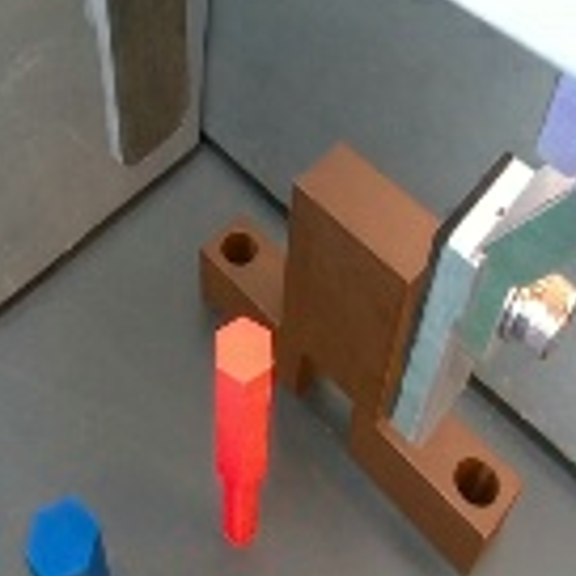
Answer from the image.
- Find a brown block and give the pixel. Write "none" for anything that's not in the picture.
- (357, 311)
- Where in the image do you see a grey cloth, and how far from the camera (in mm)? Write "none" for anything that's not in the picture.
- none
